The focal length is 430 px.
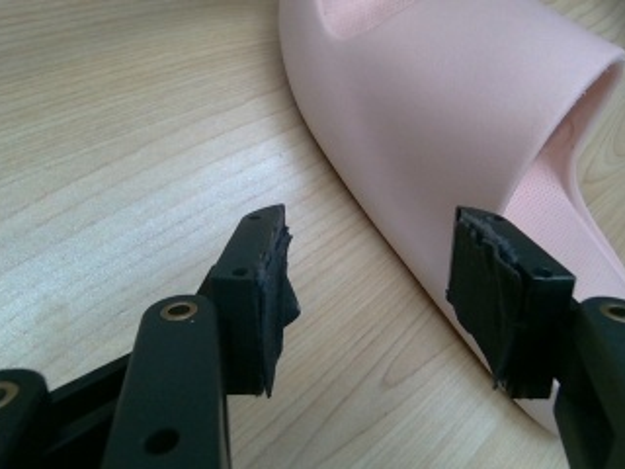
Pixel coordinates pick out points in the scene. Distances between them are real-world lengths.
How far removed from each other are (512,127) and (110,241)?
138mm

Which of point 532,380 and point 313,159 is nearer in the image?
point 532,380

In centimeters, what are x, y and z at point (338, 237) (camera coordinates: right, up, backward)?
(1.1, -0.1, -17.7)

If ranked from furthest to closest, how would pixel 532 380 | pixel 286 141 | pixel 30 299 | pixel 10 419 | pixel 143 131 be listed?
pixel 286 141 > pixel 143 131 > pixel 30 299 > pixel 532 380 > pixel 10 419

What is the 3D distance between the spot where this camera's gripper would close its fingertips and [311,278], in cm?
5.6

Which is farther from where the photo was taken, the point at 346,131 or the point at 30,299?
the point at 346,131

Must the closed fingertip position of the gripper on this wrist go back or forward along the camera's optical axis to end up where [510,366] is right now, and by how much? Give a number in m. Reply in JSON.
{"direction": "back", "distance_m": 0.035}

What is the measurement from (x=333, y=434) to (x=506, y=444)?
0.264ft

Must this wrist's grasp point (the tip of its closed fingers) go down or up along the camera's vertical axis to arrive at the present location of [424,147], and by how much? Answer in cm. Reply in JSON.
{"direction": "up", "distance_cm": 3.9}

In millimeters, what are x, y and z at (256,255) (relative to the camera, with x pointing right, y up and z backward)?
(-11, -4, -83)

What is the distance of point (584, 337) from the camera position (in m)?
0.067

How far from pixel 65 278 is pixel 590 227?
0.220 m

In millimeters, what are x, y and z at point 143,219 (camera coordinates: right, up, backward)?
(-59, 5, -151)

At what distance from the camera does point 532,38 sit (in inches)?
5.70

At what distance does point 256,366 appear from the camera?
0.080 metres

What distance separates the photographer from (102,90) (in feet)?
0.525

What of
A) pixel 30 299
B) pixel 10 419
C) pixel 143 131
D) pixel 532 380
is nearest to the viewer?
pixel 10 419

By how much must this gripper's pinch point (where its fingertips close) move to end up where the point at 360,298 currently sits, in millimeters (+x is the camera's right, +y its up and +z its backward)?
(6, -18, -59)

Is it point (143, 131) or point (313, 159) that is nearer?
point (143, 131)

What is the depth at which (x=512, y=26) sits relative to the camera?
5.85 inches

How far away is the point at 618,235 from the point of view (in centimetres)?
24.7

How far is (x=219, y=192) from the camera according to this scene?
0.164 metres

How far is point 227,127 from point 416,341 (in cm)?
11.7

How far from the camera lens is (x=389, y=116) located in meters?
0.155

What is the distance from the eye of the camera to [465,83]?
144mm

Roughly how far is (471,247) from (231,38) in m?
0.149

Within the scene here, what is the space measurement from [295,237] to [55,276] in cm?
8.3
